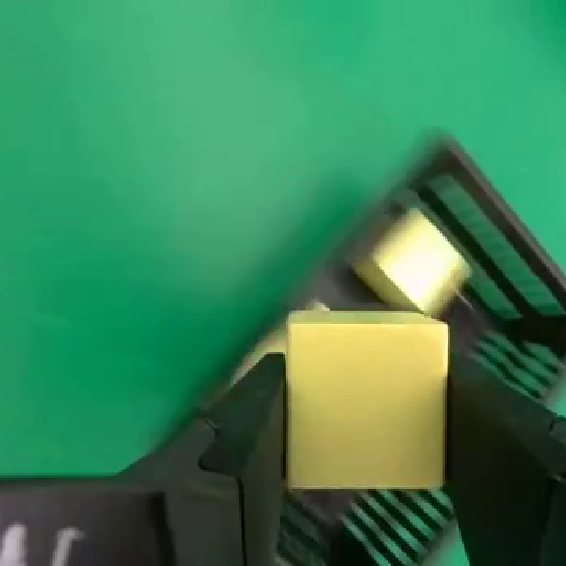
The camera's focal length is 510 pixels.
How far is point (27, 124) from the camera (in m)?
0.198
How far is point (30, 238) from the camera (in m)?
0.199
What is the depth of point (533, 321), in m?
0.224
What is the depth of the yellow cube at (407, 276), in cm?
21.0
